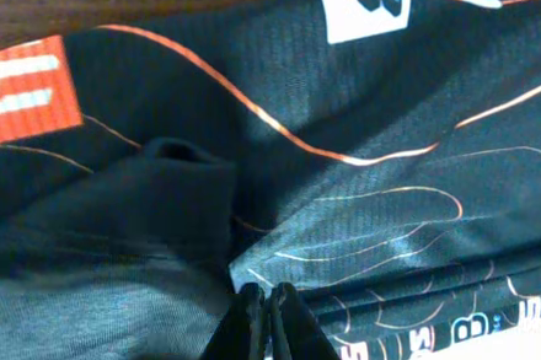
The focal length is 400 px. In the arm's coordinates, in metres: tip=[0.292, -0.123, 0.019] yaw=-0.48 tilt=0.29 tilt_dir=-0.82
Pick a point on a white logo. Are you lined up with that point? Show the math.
White logo: pixel (364, 11)
Going straight down, the gripper lands at: (249, 255)
Gap right in the image ≈ 0.025 m
Gap up in the image ≈ 0.062 m
Image right, in the arm's axes = (cos(yaw), sin(yaw)) = (cos(-0.48), sin(-0.48)) = (0.887, -0.462)
Image up, in the arm's axes = (-sin(yaw), cos(yaw)) = (0.462, 0.887)
Move = gap right · image right + gap up · image up = 0.025 · (0.887, -0.462) + 0.062 · (0.462, 0.887) = (0.051, 0.043) m
Goal = tip + move = (0.292, -0.123) + (0.051, 0.043) = (0.343, -0.080) m
Length of the move = √(0.051² + 0.043²) = 0.067 m
Lined up (within 0.02 m)? 0.067 ≥ 0.02, so no
